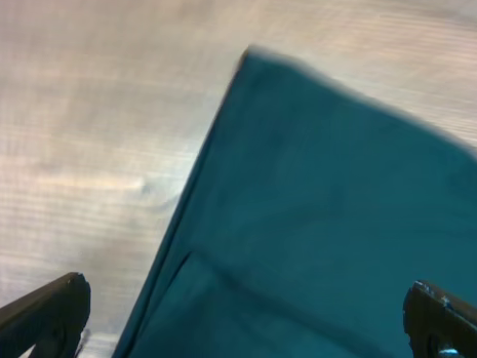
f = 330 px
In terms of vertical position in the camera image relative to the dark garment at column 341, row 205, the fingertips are further down.
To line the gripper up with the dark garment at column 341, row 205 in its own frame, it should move 3.3 inches right and 3.5 inches down.
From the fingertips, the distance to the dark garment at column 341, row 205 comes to 8.9 inches.
